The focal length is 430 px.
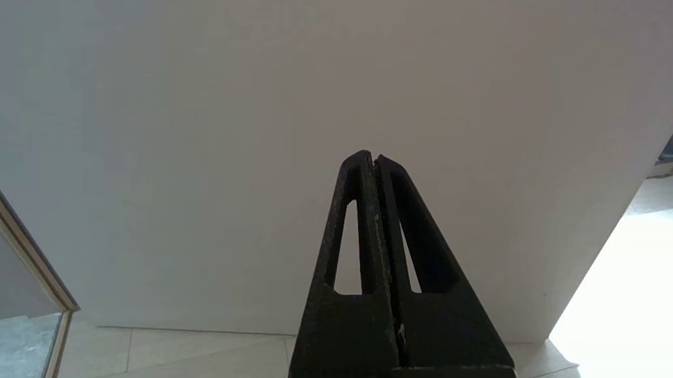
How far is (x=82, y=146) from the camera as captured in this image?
0.550m

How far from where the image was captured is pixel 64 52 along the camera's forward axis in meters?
0.463

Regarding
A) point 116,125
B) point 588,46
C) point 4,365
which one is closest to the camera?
point 588,46

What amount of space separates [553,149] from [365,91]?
253 millimetres

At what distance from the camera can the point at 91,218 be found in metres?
0.645

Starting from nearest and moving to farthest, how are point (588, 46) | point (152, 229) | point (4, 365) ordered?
1. point (588, 46)
2. point (152, 229)
3. point (4, 365)

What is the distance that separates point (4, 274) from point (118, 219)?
1.141ft

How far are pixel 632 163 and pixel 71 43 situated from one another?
0.693 m

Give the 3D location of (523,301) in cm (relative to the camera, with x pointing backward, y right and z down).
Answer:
(-74.8, 33.0, 20.0)

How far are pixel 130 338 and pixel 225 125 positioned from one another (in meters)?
0.584

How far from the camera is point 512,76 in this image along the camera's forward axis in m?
0.470

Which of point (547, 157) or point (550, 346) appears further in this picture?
point (550, 346)

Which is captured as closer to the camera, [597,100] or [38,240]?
[597,100]

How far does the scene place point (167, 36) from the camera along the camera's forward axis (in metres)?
0.448

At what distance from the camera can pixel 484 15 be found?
0.427m

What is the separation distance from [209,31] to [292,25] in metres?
0.089

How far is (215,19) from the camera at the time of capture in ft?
1.428

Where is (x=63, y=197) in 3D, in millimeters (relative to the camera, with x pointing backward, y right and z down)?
(-617, -403, 13)

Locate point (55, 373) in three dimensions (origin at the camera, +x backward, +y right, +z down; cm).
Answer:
(-83.0, -55.6, 36.6)

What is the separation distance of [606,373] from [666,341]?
17.9cm

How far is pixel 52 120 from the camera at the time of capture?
523 mm

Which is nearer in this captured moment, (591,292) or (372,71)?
(372,71)

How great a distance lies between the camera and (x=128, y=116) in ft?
1.701
